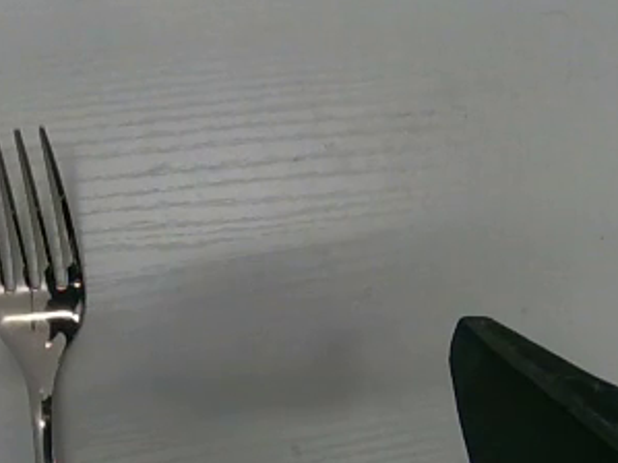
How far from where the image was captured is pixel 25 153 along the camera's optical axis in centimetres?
21.0

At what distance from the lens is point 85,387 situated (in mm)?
217

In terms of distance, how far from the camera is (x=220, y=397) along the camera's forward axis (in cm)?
22.1

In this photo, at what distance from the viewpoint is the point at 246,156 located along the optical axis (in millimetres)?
225

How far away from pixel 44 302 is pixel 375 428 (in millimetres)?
97

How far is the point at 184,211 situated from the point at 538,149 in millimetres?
101

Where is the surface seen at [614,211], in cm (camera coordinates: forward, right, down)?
(23.6, 8.6, -0.5)

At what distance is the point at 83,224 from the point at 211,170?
3.8 centimetres

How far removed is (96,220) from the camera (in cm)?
21.9

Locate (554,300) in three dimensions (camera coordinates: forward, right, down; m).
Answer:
(0.233, 0.069, 0.020)

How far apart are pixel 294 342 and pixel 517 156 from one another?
0.082m

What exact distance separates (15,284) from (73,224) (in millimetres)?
23

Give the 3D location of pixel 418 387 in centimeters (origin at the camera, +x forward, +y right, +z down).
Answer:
(22.8, 3.0, 4.3)

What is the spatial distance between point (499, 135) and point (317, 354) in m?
0.080

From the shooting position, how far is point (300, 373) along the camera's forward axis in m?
0.224

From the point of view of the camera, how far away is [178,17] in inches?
8.82

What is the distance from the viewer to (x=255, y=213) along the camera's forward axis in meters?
0.224

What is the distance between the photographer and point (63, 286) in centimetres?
21.6
